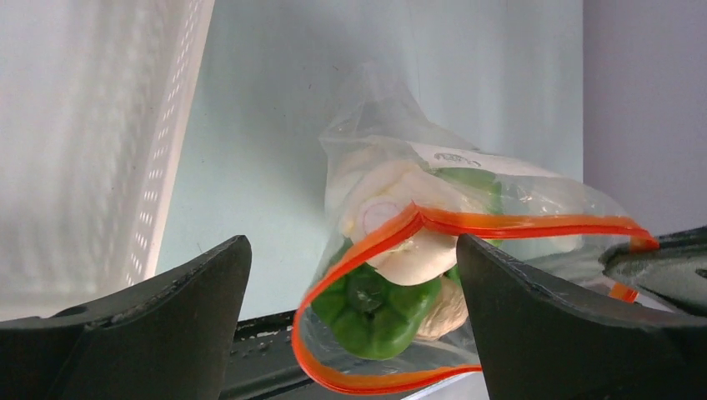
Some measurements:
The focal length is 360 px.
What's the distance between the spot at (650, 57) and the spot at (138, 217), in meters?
0.838 m
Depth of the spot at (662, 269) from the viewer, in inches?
6.6 in
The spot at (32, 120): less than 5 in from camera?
no
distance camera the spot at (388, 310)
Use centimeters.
19.8 cm
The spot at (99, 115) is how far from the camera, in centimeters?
25.7 cm
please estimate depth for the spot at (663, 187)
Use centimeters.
63.9 cm
